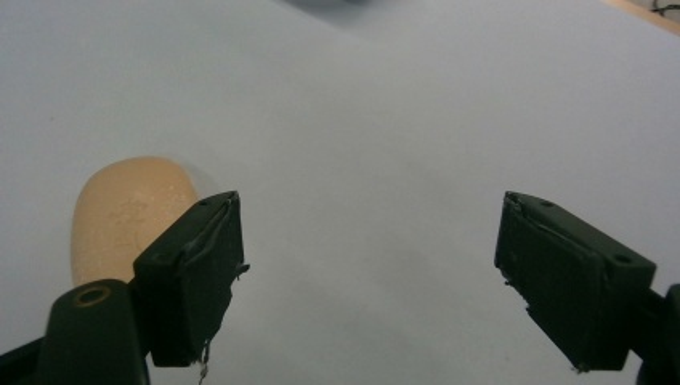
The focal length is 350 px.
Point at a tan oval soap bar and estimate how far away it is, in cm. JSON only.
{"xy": [135, 196], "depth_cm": 16.4}
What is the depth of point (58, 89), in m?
0.220
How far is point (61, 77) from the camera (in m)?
0.224
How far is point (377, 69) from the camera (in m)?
0.251
